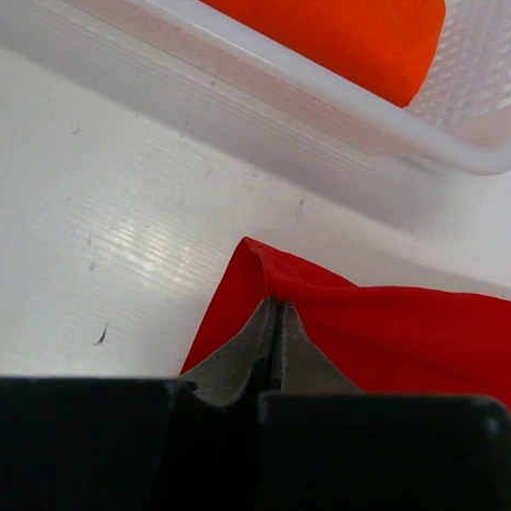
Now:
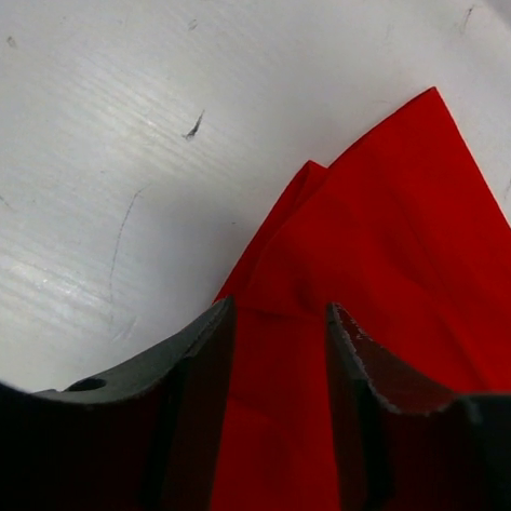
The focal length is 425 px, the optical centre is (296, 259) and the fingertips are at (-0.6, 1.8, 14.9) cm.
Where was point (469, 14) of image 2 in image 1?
[301, 204]
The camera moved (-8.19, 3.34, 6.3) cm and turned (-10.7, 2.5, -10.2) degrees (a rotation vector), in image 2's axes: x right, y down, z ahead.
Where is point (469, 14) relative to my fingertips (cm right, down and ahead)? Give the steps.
In image 1: (301, 204)
Lens distortion: small
Without the rotation = (301, 204) rotated by (10.7, -2.5, 10.2) degrees = (300, 121)
Disparity in x = 300 − 469 = -169 px
Pixels from centre = 300 − 296 = 4 px
Depth = (focal length × move right − pixels from centre × move ahead) ÷ disparity = (425 × (-8.19) − 4 × 6.3) ÷ (-169) = (-3480.75 − 25.2) ÷ (-169) = -3505.95 ÷ (-169) = 20.7 cm
Right of the camera ≈ 8.6 cm
Down from the camera ≈ -12.1 cm
Offset = (right, down, depth) − fingertips = (8.6, -12.1, 20.7) − (-0.6, 1.8, 14.9) = (9.2, -13.9, 5.8) cm
Between the fingers? no
